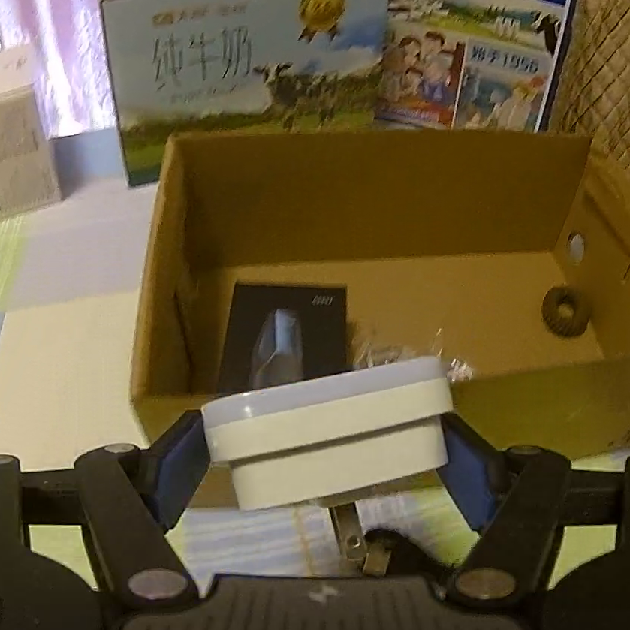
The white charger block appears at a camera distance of 12 centimeters.
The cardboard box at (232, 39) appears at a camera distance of 47 centimeters.
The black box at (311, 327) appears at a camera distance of 36 centimeters.
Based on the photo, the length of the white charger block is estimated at 5 centimeters.
